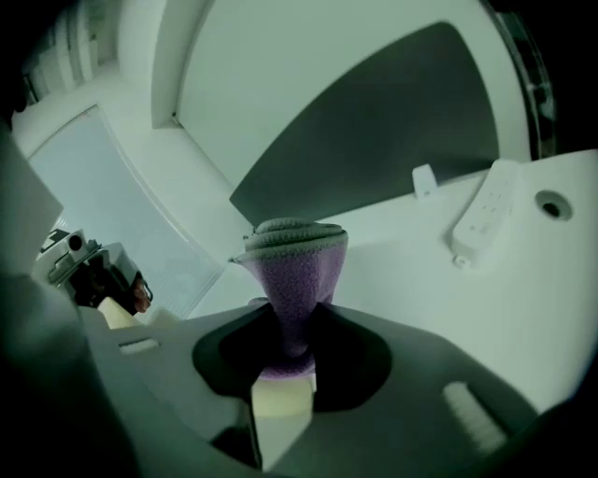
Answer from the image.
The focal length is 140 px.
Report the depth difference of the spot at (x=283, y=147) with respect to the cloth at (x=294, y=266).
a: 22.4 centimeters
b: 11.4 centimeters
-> a
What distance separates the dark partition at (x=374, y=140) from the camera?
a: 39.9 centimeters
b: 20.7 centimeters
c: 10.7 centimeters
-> b
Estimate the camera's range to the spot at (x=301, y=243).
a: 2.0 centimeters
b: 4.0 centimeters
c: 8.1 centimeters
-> c
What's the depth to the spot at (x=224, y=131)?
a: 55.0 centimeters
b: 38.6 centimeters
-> a
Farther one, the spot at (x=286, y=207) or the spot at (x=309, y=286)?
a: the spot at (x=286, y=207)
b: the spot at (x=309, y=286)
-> a
